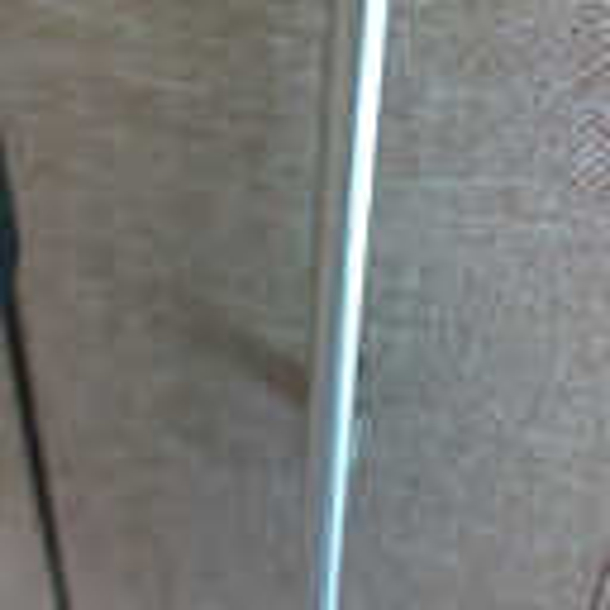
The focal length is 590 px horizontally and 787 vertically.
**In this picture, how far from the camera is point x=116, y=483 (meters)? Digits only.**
0.214

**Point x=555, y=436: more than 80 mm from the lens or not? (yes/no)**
Yes

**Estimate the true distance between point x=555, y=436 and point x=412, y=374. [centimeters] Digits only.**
4.5

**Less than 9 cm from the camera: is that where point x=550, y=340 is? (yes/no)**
No

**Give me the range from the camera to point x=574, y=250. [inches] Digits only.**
6.3

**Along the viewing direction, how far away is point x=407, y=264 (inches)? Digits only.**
6.6

